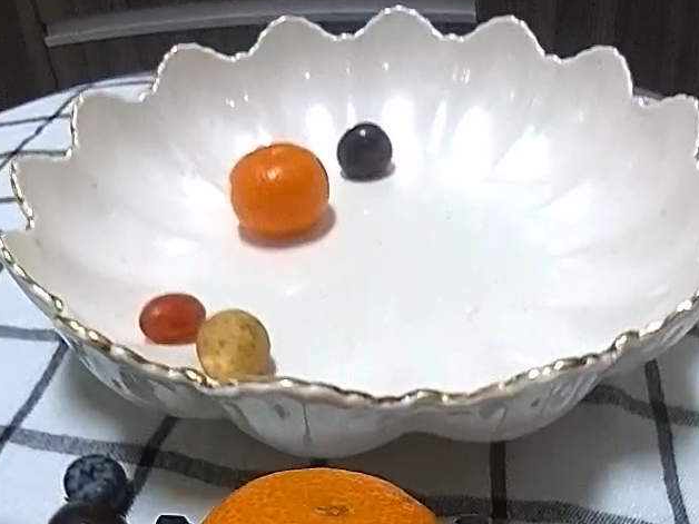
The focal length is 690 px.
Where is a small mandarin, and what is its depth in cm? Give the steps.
Location: (278, 191)
Opposite edges: (267, 145), (294, 245)
Apparent size = √((294 − 267)² + (245 − 145)²) = 104 px
True size ≈ 4.5 cm
Distance = focal length × true size ÷ apparent size = 690 × 4.5 ÷ 104 = 29.9 cm
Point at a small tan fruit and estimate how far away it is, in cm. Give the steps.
Location: (234, 344)
Opposite edges: (196, 347), (270, 344)
Apparent size = √((270 − 196)² + (347 − 344)²) = 74 px
True size ≈ 2.5 cm
Distance = focal length × true size ÷ apparent size = 690 × 2.5 ÷ 74 = 23.3 cm
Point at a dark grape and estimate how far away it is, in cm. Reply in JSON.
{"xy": [364, 149], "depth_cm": 32.2}
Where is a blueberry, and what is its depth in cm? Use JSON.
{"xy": [97, 477], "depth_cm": 20.8}
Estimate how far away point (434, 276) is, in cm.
27.6
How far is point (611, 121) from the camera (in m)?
0.284
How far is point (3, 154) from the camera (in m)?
0.406
